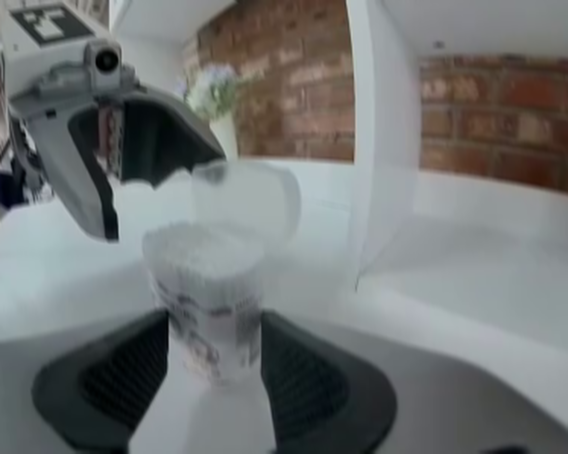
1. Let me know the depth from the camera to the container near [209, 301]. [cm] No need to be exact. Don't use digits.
nine centimetres
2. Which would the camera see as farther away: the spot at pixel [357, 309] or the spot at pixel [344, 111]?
the spot at pixel [344, 111]
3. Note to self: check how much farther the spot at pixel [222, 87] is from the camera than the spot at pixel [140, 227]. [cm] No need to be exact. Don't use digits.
nine centimetres
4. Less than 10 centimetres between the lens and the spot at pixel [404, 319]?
no
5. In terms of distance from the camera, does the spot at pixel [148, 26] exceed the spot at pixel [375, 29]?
yes
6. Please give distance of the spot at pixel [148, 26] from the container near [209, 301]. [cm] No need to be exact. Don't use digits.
eighty centimetres
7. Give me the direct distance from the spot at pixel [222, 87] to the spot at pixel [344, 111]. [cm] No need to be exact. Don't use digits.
twenty-six centimetres
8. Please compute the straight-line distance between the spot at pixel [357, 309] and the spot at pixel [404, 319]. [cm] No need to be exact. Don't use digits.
four centimetres
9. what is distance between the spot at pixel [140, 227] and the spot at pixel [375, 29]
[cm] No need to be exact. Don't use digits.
forty centimetres
